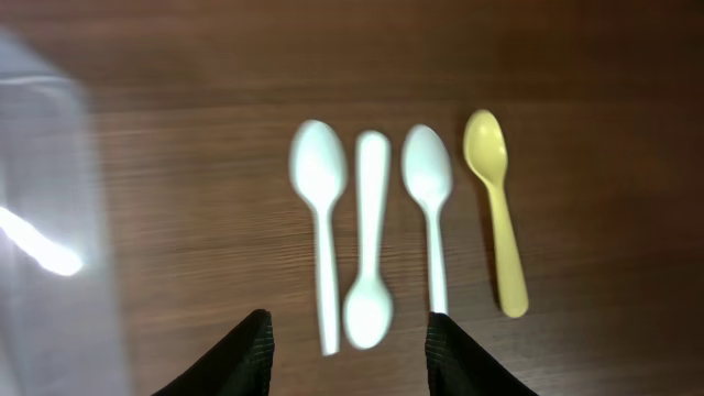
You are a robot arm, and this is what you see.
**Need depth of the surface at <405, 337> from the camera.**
26.8 centimetres

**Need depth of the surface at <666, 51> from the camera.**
31.2 centimetres

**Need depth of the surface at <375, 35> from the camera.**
27.3 centimetres

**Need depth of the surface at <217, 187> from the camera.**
25.1 centimetres

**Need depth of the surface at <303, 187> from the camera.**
25.8 centimetres

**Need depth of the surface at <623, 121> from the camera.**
30.3 centimetres

